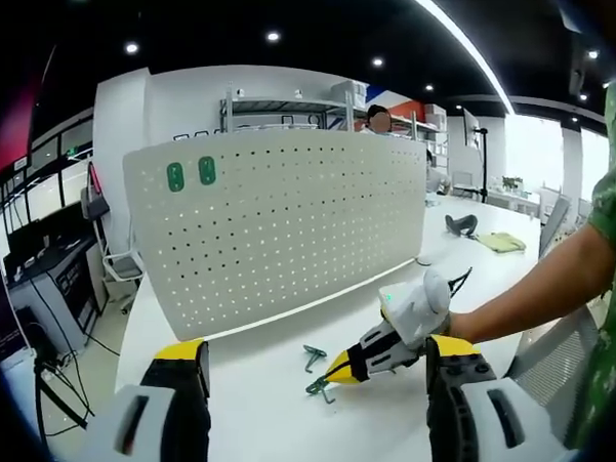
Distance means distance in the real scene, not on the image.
Going straight from pixel (316, 119) to pixel (165, 124) covers 2.08 m.
The depth of pixel (264, 346) is 0.36 m.
Relative to the camera, pixel (255, 291) sits at a depth of 0.40 m.
The image puts pixel (316, 119) at a depth of 2.90 m.
In this image, the depth of pixel (306, 115) is roughly 2.82 m.
